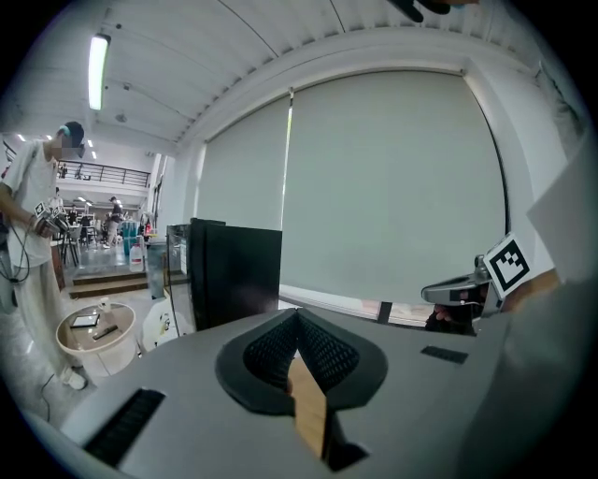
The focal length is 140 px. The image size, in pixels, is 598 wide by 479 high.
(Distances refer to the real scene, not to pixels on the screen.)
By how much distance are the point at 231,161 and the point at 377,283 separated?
191.3 centimetres

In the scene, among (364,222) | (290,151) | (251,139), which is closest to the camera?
(364,222)

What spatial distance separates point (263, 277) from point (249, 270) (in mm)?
86

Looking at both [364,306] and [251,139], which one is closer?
[364,306]

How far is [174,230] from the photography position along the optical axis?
402mm

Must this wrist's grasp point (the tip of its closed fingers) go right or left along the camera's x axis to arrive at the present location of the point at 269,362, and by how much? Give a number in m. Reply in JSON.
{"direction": "left", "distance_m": 0.024}

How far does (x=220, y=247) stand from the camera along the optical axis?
0.377m

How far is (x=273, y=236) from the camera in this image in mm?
573

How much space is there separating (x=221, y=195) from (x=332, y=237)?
1397mm

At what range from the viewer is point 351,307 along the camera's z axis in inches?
42.23

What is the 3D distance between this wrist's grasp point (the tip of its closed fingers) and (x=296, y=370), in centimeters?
61.9

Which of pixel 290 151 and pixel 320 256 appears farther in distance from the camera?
pixel 290 151

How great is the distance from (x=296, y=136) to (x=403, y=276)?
1.329 m

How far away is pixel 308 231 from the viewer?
100.4 cm

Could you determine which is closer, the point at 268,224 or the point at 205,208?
the point at 268,224

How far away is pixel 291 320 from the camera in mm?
95

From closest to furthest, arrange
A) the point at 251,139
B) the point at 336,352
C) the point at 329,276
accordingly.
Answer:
the point at 336,352 → the point at 329,276 → the point at 251,139

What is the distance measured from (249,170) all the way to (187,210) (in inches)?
53.30

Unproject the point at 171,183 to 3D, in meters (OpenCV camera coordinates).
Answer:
(-2.574, -1.191, 2.264)

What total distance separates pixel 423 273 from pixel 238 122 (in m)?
2.479

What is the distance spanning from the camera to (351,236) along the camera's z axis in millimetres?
870

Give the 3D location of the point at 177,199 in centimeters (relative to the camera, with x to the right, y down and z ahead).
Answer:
(-207.3, -72.4, 200.6)

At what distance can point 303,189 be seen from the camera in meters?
1.022

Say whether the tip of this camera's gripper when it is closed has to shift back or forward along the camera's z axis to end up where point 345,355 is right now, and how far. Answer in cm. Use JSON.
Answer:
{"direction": "back", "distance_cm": 5.1}

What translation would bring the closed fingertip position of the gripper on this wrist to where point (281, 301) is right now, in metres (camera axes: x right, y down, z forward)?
(-0.130, 0.514, 1.136)

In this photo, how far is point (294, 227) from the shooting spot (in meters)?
1.057

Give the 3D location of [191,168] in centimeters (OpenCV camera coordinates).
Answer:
(-167.7, -116.6, 183.1)
